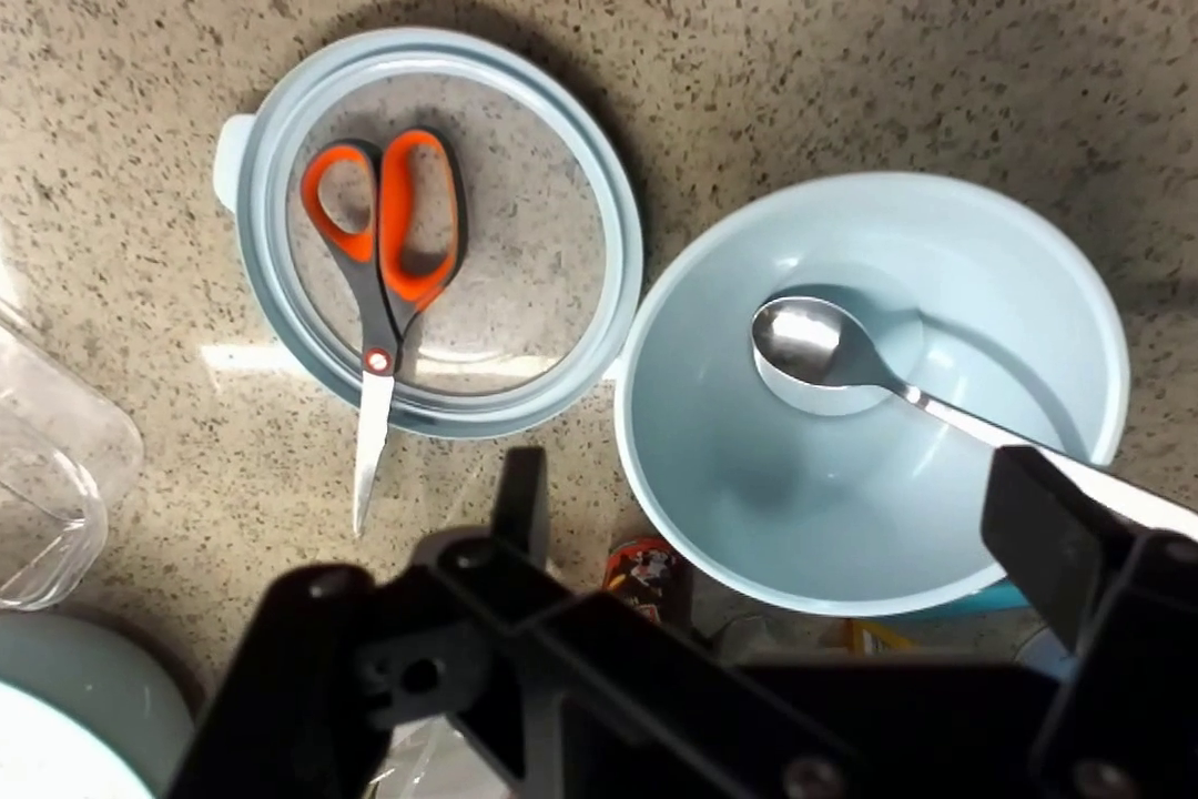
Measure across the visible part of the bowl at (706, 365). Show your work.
Physical size: about 18.2 cm
Edge pixels: (697, 566), (1034, 212)
Size in pixels = sqrt((1034 - 697)^2 + (566 - 212)^2) = 489 px
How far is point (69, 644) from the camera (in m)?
0.46
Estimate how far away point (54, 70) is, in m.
0.37
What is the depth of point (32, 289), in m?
0.42
